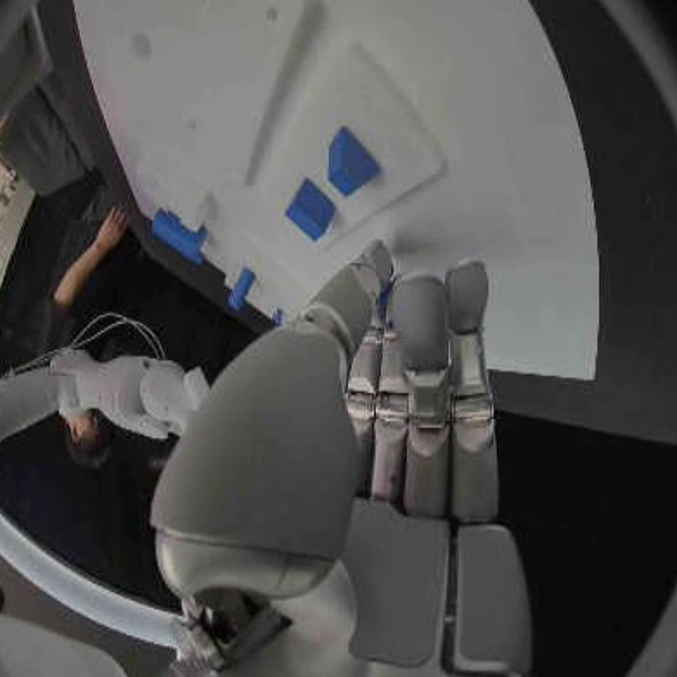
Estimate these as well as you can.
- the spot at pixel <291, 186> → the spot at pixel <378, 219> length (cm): 5.2
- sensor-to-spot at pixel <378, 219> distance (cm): 12.6
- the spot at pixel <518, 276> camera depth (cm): 10.7
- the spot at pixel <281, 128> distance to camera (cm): 10.3
